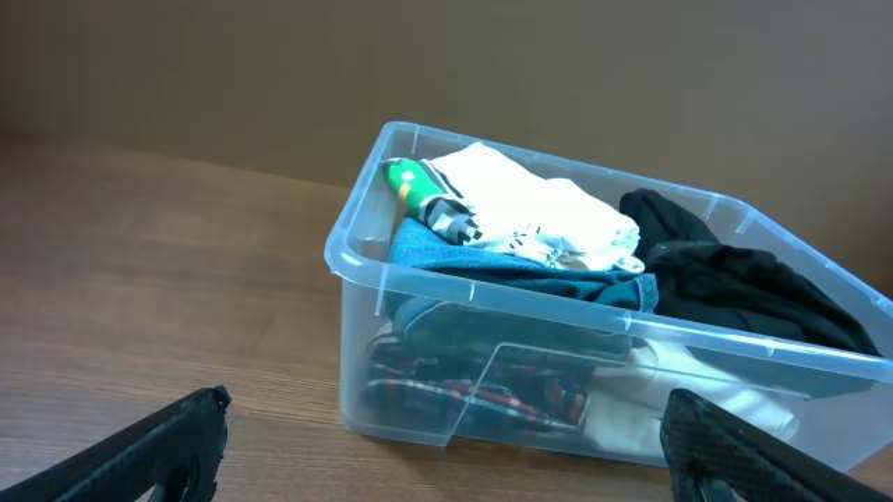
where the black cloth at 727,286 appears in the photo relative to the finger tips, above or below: Above.
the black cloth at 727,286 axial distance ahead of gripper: 21.2 centimetres.
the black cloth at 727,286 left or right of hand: Right.
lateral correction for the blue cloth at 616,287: Right.
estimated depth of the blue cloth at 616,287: 23.4 centimetres.
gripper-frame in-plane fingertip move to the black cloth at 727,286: Right 20.3 centimetres, down 9.4 centimetres.
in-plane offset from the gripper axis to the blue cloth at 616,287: Right 8.7 centimetres, down 4.7 centimetres.
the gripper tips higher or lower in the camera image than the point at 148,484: Higher.
